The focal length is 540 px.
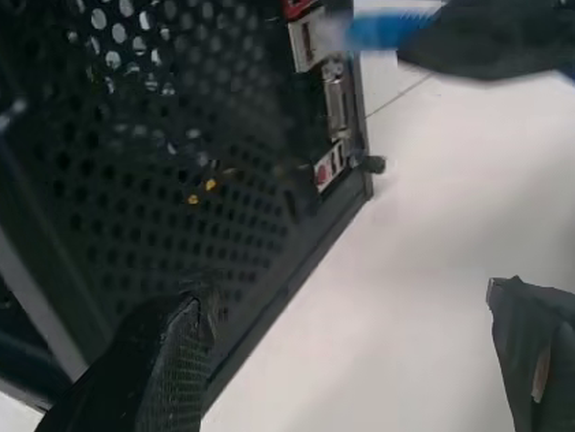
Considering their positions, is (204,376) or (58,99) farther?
(58,99)

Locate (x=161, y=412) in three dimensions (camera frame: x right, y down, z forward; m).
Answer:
(-0.017, 0.026, 0.071)

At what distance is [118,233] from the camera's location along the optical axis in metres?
0.160

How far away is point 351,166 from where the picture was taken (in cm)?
28.6

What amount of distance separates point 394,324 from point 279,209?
69 millimetres

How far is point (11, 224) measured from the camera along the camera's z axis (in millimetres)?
131

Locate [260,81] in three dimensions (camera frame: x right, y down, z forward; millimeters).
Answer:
(-10, -51, 207)

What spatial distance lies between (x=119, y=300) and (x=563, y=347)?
0.419 ft

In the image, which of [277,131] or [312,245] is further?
[312,245]

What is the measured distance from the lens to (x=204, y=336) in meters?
0.098

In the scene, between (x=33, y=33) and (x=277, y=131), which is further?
(x=277, y=131)

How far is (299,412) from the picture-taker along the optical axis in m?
0.197

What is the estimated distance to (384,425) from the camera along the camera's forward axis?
7.24 inches

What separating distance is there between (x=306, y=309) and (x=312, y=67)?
0.107 meters

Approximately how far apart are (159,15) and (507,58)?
0.324ft

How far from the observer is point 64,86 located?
0.139 meters

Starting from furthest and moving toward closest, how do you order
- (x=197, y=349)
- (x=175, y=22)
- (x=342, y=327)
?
1. (x=342, y=327)
2. (x=175, y=22)
3. (x=197, y=349)

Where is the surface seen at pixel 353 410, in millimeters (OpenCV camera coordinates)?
(24, 71, 192)

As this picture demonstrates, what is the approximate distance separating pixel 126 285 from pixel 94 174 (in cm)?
3.6

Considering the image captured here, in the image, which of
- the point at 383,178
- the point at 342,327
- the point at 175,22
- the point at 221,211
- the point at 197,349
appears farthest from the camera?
the point at 383,178

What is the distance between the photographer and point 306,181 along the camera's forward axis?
24.9 cm

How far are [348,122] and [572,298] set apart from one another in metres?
0.203

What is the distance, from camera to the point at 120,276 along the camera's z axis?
16.2 centimetres
